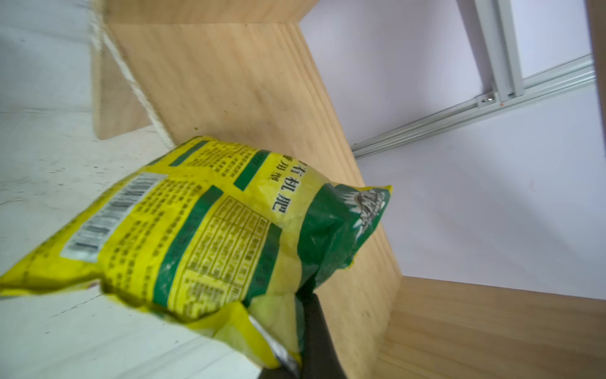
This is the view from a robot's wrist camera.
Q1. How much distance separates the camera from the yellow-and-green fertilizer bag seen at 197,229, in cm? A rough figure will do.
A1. 7 centimeters.

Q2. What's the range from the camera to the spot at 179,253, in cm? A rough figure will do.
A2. 7 centimeters.

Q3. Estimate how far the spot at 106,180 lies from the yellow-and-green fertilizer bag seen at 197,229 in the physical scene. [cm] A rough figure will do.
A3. 30 centimeters.

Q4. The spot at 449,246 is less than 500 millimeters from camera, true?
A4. Yes.

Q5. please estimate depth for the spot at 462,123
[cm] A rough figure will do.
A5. 43 centimeters.

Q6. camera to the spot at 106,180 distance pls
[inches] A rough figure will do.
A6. 11 inches.

